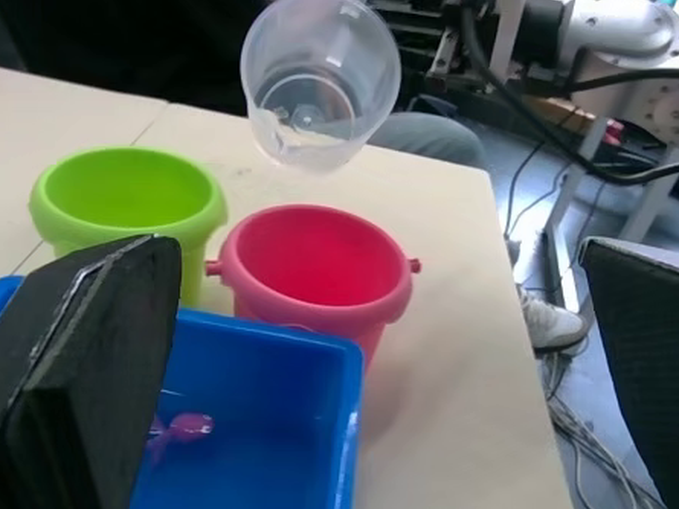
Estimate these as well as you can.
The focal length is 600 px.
Input: Please report the distance between the lens and the point at (220, 200).
Output: 15.1 in
Input: Let me know the depth of the point at (350, 102).
Output: 14.2 in
Input: Quick one: depth of the point at (550, 471)?
Output: 14.4 in
Input: does the point at (507, 473) exceed 9 in in distance from the camera
Yes or no?
Output: yes
Input: Find the distance between the point at (275, 246) and the camera.
Output: 15.2 in
Input: Guess how far the point at (319, 229) is from the lens.
Output: 15.4 in
Input: How far is the point at (350, 102) to the point at (319, 229)?
Output: 3.2 in
Input: Compute the depth of the point at (527, 494) in camera coordinates.
Output: 13.8 in
